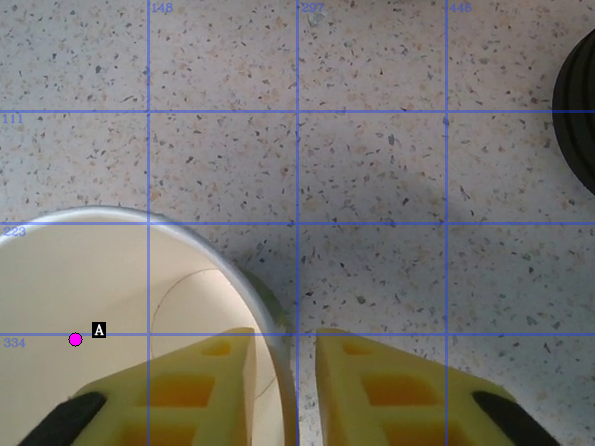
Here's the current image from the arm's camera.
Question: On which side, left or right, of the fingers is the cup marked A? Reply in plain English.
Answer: Going by the photo, left.

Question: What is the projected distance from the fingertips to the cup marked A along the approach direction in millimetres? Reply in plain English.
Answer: The cup marked A is 28 millimetres ahead.

